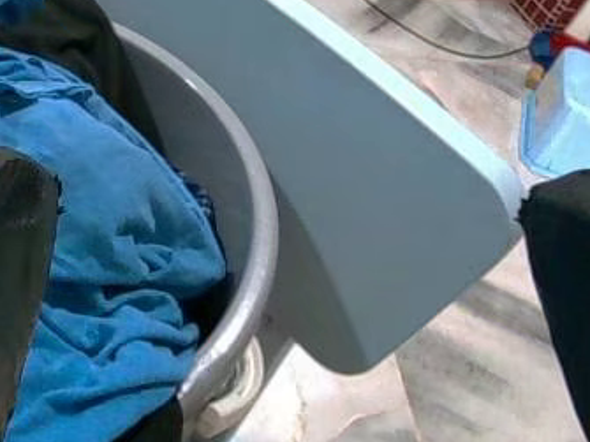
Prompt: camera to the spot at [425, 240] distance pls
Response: 41 cm

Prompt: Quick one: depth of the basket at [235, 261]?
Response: 38 cm

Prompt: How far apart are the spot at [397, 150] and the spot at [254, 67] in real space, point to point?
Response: 11 cm

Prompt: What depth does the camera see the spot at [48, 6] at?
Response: 43 cm

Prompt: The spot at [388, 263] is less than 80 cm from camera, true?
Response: Yes

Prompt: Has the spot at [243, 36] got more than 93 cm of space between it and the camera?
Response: No

